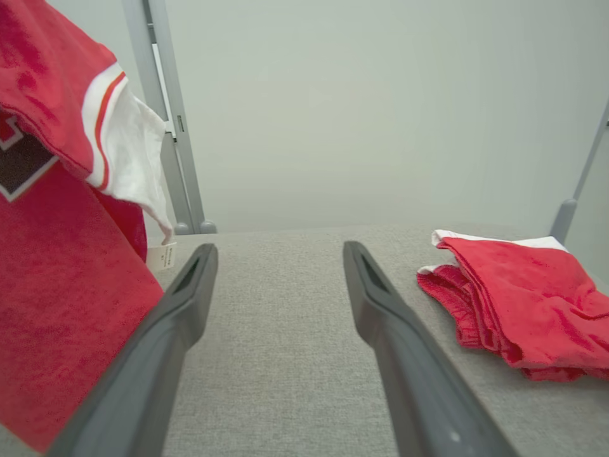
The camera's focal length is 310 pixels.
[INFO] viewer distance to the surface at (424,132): 74.5cm
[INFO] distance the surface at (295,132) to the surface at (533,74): 52.7cm
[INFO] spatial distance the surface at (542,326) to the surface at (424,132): 58.8cm
